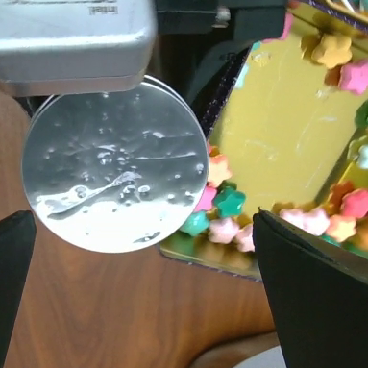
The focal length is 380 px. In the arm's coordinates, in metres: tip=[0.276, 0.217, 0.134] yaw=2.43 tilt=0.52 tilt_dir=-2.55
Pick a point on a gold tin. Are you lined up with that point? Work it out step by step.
Gold tin: at (282, 129)
Where the gripper would land: (133, 191)
Offset right in the image ≈ 0.121 m
Offset up in the image ≈ -0.001 m
Image right, in the arm's axes = (cos(yaw), sin(yaw)) = (cos(2.43), sin(2.43)) = (-0.757, 0.653)
Image up, in the arm's axes = (-sin(yaw), cos(yaw)) = (-0.653, -0.757)
Move = offset right × image right + offset up × image up = 0.121 × (-0.757, 0.653) + (-0.001) × (-0.653, -0.757) = (-0.091, 0.080) m
Target = tip + move = (0.276, 0.217) + (-0.091, 0.080) = (0.185, 0.297) m
Length of the move = √((-0.091)² + 0.080²) = 0.121 m
Lined up (within 0.02 m)? 0.121 ≥ 0.02, so no
